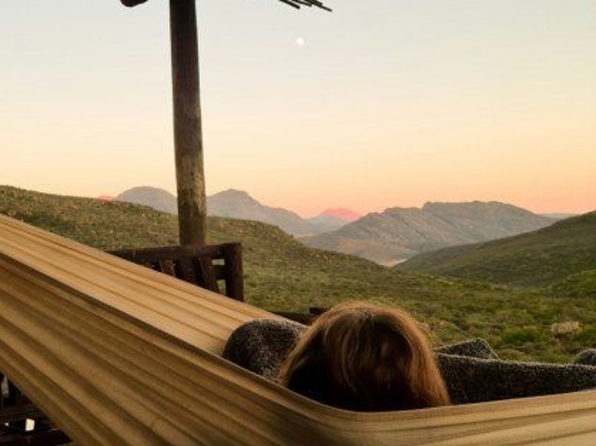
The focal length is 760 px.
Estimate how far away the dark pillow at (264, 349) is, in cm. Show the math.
Edges: (286, 319), (258, 375)
Physical span ~ 10.3 cm
Apparent span = sqrt((286 - 258)**2 + (375 - 319)**2) = 63 px
Depth = focal length * physical span / apparent span = 760 * 10.3 / 63 = 124.3 cm
